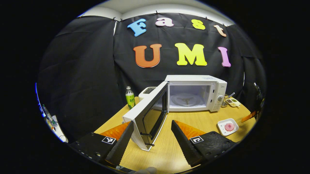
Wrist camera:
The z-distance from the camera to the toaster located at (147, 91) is 53.2 cm.
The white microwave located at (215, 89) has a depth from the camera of 36.3 cm.
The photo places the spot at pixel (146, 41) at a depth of 68.7 cm.
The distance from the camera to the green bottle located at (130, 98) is 51.2 cm.
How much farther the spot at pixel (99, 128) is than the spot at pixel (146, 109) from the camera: 12.9 cm.
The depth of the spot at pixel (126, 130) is 10.0 cm.
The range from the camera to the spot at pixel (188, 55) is 68.2 cm.
